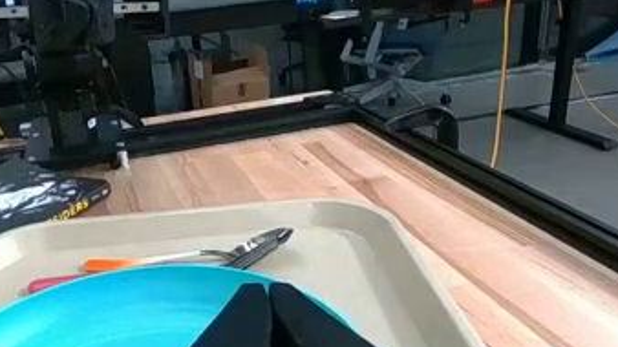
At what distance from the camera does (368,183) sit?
0.60 metres

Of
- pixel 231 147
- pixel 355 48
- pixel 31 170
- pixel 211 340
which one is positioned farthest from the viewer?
pixel 355 48

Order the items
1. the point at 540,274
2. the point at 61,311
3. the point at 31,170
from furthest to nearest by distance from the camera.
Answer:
the point at 31,170, the point at 540,274, the point at 61,311

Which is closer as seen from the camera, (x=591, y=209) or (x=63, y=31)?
(x=63, y=31)

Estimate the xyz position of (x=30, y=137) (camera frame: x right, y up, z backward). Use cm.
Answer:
(-33.9, 4.4, -68.1)

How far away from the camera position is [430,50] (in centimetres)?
367.2

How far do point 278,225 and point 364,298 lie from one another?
123 millimetres

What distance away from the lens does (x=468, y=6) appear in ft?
7.71

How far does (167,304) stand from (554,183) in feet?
7.82

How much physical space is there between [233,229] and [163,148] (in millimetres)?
263

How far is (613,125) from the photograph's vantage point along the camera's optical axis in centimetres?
312.4

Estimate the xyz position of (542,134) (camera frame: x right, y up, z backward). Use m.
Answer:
(1.104, 0.184, -3.076)

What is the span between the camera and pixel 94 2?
0.50m

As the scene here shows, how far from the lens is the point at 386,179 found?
61.1 cm

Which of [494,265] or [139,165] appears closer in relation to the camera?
[494,265]

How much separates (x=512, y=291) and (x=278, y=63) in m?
3.23

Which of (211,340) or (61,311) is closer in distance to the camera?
(211,340)

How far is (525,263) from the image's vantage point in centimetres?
45.1

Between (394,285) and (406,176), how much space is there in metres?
0.21

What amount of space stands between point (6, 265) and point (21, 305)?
13.9 centimetres

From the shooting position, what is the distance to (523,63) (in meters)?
3.97

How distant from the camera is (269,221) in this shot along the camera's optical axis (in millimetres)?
502

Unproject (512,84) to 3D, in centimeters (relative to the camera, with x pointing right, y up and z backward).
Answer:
(117.6, 51.7, -374.6)
